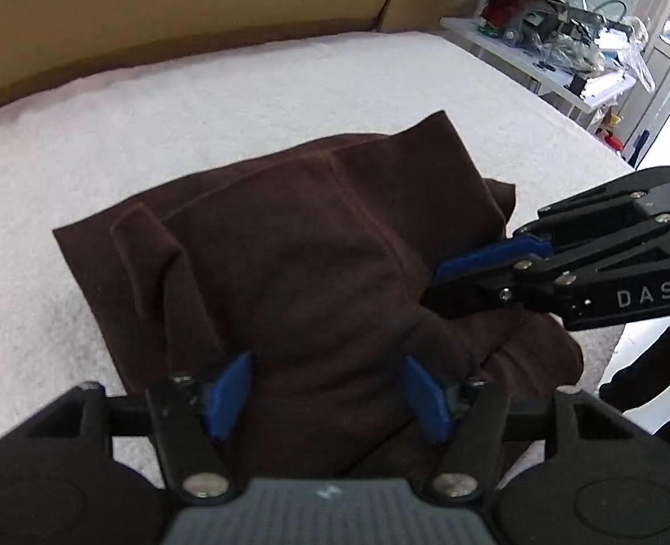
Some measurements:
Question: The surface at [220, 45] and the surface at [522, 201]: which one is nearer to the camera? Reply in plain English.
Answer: The surface at [522, 201] is closer.

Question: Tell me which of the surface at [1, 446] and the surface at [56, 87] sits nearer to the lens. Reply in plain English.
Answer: The surface at [1, 446], it seems.

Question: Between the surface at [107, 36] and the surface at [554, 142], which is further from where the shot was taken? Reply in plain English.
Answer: The surface at [554, 142], it's more distant.

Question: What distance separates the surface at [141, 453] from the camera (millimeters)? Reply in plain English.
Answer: About 152 mm from the camera.

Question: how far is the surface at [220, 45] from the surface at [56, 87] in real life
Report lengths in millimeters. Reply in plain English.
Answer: It's about 175 mm.

